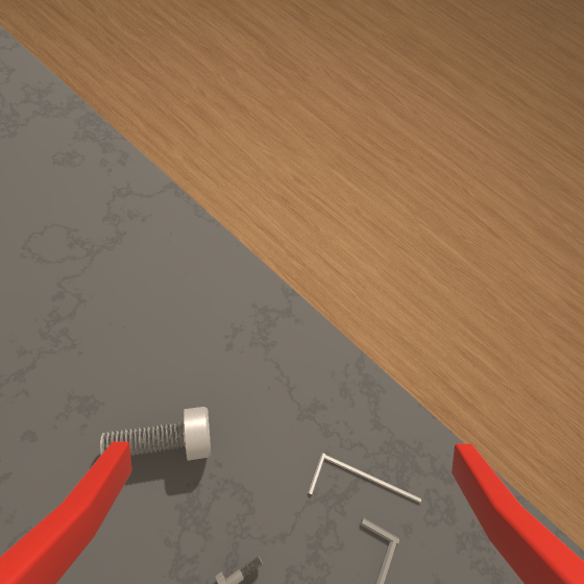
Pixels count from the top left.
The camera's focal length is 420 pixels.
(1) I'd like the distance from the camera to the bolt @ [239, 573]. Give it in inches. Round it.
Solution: Around 9 in.
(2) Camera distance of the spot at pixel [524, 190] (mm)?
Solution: Around 1733 mm.
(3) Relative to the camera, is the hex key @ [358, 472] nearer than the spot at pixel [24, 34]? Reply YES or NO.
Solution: YES.
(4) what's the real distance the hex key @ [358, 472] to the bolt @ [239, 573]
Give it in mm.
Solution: Around 93 mm.
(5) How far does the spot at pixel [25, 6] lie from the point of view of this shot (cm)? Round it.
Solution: Around 171 cm.
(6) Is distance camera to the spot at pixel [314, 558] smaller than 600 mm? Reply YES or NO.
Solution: YES.
